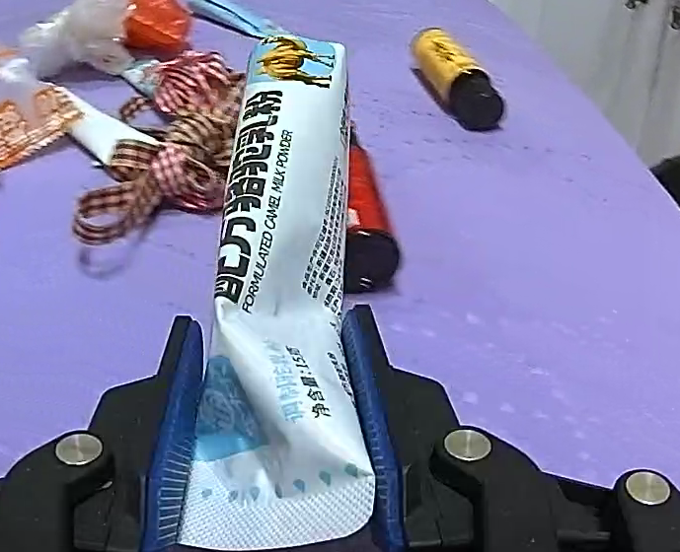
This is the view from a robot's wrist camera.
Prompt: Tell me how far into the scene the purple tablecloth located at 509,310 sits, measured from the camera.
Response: 0.177 m

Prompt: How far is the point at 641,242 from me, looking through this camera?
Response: 0.200 m

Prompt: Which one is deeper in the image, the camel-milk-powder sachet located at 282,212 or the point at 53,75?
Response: the point at 53,75

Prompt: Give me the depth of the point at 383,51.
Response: 0.321 m

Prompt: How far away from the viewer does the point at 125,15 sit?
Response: 0.283 m

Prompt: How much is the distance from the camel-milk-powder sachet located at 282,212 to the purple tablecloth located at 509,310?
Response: 0.086 m

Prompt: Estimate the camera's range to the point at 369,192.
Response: 0.186 m

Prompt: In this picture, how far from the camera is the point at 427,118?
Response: 0.264 m

